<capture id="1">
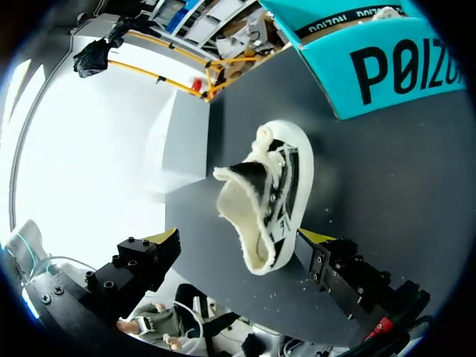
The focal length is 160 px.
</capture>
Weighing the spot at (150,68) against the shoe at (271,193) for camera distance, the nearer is the shoe at (271,193).
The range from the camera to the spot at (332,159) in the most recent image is 21 centimetres.
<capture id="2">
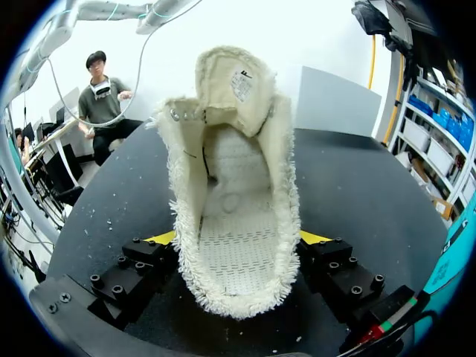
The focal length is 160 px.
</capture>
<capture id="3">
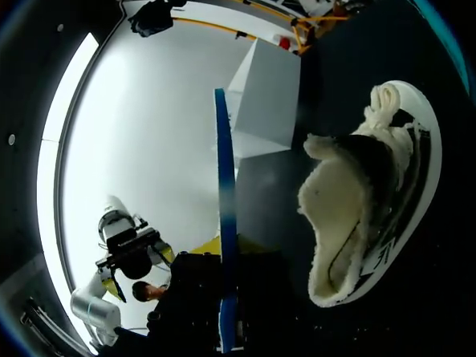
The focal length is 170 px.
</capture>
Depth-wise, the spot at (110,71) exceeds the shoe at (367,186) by 112 centimetres.
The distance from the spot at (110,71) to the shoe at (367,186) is 220 centimetres.
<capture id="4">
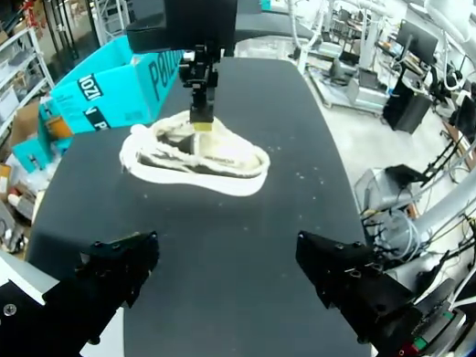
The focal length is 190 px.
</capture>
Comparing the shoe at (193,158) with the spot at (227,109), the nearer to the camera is the shoe at (193,158).
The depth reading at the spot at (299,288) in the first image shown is 20 centimetres.
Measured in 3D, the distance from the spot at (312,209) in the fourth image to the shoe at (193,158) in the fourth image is 20 centimetres.
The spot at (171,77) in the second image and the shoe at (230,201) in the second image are 155 centimetres apart.
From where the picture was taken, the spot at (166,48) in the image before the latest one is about 133 centimetres away.
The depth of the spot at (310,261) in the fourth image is 9 centimetres.
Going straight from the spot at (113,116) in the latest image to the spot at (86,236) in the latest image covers 28 centimetres.
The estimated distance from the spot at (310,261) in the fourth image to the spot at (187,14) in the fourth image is 20 centimetres.
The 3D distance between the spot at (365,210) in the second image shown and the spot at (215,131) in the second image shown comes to 20 centimetres.
